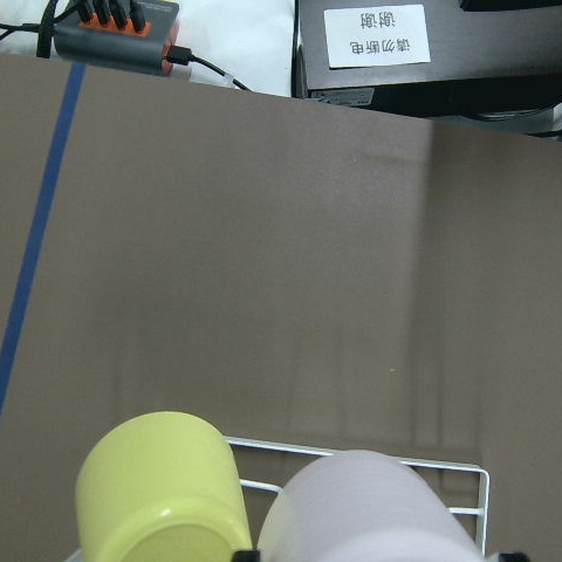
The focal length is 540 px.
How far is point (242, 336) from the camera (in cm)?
35.8
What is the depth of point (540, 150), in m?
0.383
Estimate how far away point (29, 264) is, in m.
0.359
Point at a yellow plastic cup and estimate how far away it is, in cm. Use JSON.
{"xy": [158, 485], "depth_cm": 20.9}
